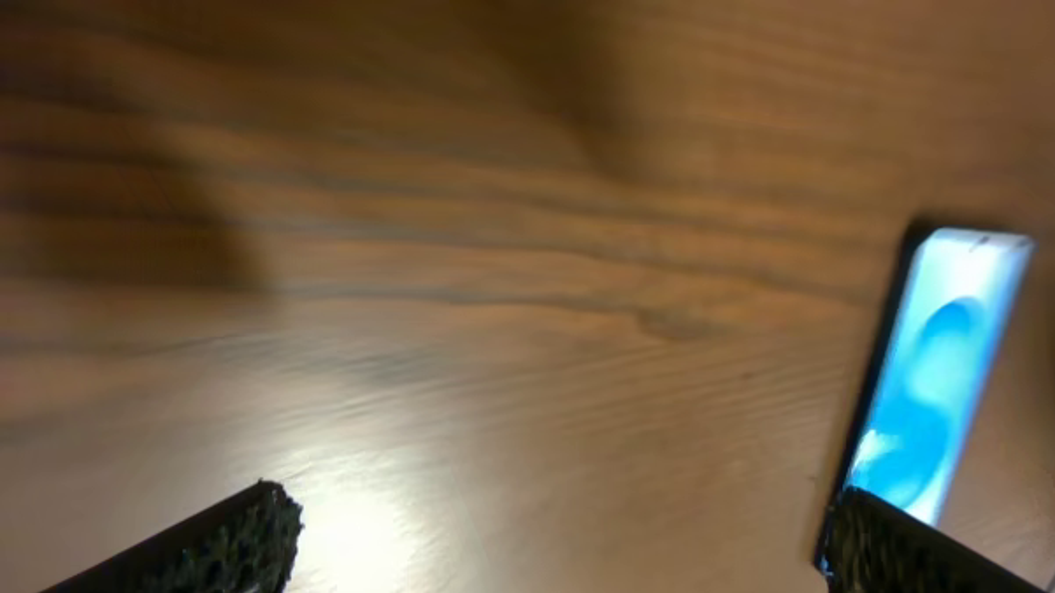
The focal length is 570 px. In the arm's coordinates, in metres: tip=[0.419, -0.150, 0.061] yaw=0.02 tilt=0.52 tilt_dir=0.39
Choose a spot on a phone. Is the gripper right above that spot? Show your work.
Phone: pixel (961, 264)
Where the gripper would land: (441, 380)
Gap right in the picture ≈ 0.219 m
Gap up in the picture ≈ 0.017 m
Picture right, in the arm's axes = (cos(yaw), sin(yaw)) = (cos(0.02), sin(0.02)) = (1.000, 0.020)
Picture up, in the arm's axes = (-sin(yaw), cos(yaw)) = (-0.020, 1.000)
Move = gap right × picture right + gap up × picture up = 0.219 × (1.000, 0.020) + 0.017 × (-0.020, 1.000) = (0.219, 0.021) m
Goal = tip + move = (0.419, -0.150) + (0.219, 0.021) = (0.638, -0.129) m
Length of the move = √(0.219² + 0.021²) = 0.220 m
Lined up (within 0.02 m)? 0.220 ≥ 0.02, so no
